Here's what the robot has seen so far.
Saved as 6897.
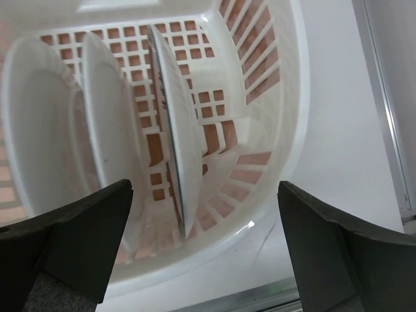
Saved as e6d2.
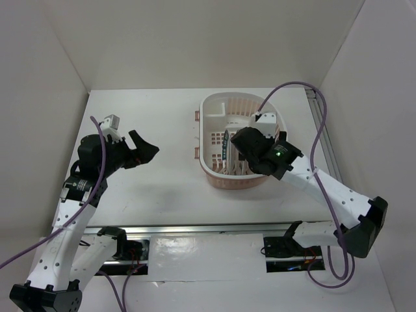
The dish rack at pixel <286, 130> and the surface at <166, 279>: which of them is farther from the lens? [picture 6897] The dish rack at pixel <286, 130> is farther.
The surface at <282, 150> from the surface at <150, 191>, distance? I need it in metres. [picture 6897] Approximately 0.197 m.
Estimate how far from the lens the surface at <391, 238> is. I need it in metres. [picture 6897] 0.068 m, roughly.
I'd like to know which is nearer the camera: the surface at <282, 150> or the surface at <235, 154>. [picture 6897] The nearer one is the surface at <282, 150>.
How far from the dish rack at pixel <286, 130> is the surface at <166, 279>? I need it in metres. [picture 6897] I'd say 0.161 m.
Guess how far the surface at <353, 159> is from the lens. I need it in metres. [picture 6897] The depth is 0.406 m.
